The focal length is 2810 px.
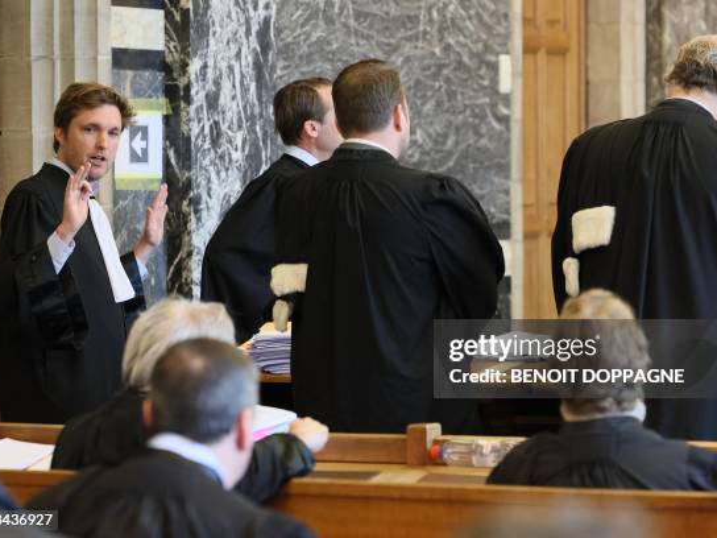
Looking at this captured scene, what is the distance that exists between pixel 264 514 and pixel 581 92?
1640cm

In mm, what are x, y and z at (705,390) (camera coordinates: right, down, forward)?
(1208, 424, 9765)

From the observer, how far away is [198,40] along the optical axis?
13.8 metres

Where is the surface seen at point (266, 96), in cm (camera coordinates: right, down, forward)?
(-49, -91, 1490)

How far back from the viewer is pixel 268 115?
14.9 m

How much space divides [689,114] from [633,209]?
0.39m

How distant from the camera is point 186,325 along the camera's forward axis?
21.3ft

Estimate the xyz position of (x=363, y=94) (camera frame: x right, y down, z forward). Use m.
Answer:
(0.02, -0.59, 9.48)

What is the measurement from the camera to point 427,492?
592 cm

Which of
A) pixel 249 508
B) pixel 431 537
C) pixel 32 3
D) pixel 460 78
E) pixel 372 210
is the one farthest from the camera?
pixel 460 78

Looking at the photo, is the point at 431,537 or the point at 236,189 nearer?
the point at 431,537

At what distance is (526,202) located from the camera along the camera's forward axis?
2110cm

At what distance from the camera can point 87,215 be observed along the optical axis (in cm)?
1096

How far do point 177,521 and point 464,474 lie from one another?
2.21 meters

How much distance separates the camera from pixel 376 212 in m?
9.49

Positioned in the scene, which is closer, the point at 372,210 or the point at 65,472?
the point at 65,472

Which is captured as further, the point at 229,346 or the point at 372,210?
the point at 372,210

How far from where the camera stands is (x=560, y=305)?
10.1 m

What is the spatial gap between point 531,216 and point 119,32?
8.23 metres

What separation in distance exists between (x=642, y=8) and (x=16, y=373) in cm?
1081

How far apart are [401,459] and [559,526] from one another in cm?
461

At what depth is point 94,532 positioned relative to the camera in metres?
5.03

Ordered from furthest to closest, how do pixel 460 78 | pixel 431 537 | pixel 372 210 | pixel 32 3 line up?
pixel 460 78 → pixel 32 3 → pixel 372 210 → pixel 431 537
